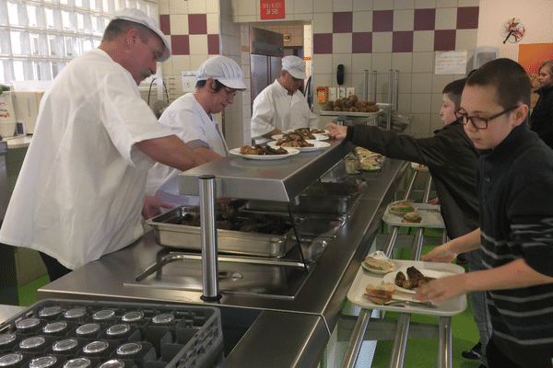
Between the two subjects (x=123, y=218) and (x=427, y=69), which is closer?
(x=123, y=218)

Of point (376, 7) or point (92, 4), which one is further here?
point (376, 7)

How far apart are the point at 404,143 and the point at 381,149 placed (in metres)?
0.13

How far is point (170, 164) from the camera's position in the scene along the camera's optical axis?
176 centimetres

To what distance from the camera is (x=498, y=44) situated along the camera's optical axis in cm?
632

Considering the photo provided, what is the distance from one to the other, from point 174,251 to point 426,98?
5.22 meters

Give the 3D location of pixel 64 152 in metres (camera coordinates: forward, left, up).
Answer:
(1.81, 0.75, 0.11)

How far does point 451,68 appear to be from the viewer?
6199mm

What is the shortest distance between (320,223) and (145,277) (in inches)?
27.7

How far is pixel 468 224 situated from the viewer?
251 cm

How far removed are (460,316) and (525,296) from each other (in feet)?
7.72

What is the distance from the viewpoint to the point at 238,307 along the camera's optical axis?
143 cm

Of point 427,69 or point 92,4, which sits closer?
point 92,4

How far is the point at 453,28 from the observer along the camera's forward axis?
20.2ft

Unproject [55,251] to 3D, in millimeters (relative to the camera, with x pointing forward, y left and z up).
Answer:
(1894, 814, -250)

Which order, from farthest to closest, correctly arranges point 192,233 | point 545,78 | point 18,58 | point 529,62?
point 529,62 → point 545,78 → point 18,58 → point 192,233

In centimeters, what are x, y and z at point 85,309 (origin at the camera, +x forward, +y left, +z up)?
(127, 47, -31)

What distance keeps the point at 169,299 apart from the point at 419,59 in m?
5.58

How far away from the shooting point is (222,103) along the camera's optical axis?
9.21ft

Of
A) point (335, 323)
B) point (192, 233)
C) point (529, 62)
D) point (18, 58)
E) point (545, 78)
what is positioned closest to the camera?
point (335, 323)

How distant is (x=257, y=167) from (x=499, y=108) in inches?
28.8

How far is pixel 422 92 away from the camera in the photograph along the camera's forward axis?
251 inches

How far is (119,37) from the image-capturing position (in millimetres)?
1919
